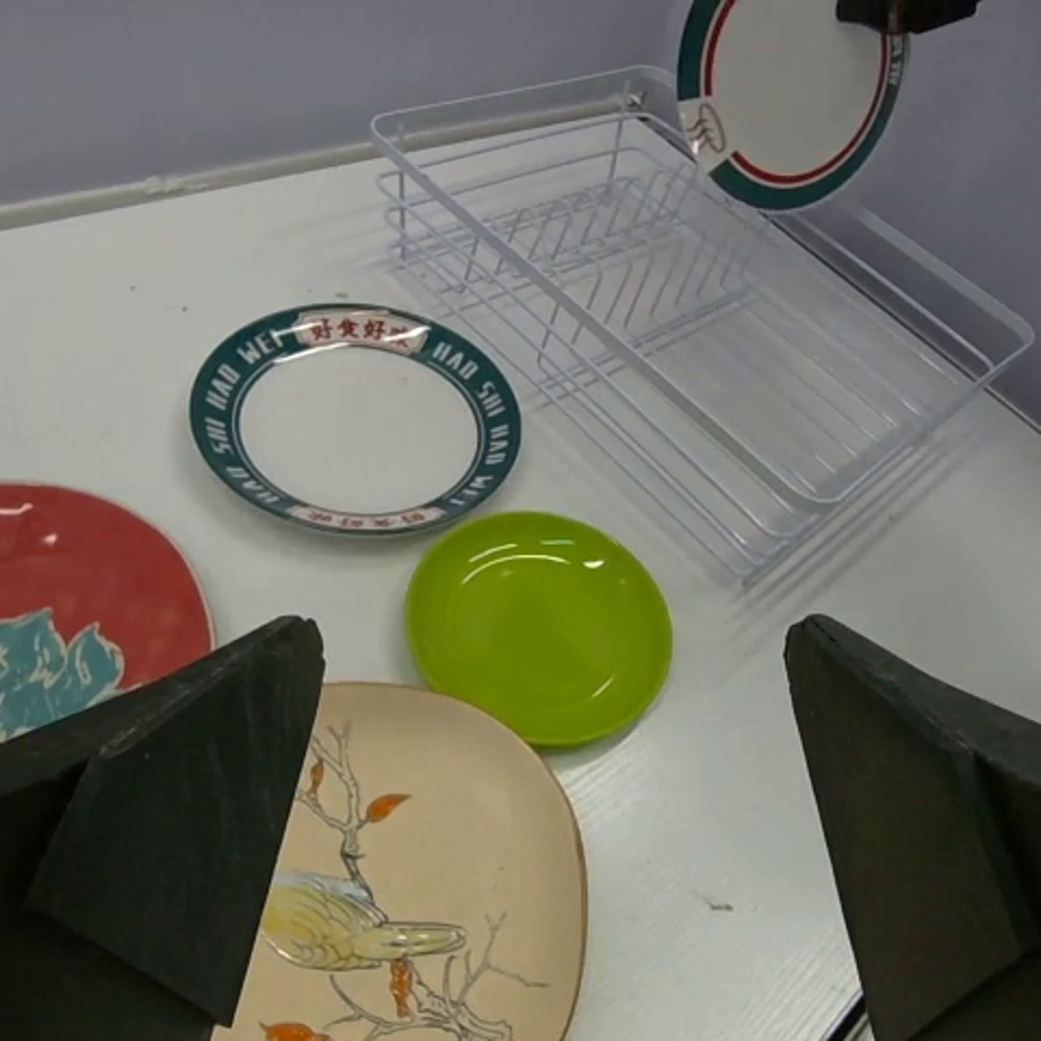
Prompt: Which side of the photo is the dish rack at (751,358) not on, left or right?
[A] right [B] left
Response: B

Prompt: If you swept your gaze across the photo from one side edge to the other, which edge, left or right, should you start from to reach the dish rack at (751,358) as early as possible?
[A] left [B] right
Response: B

Prompt: If the image is split into two equal columns numbered 0 and 1 from the right, which holds the teal-rimmed plate at (348,417), column 1 or column 0?
[A] column 1 [B] column 0
Response: A

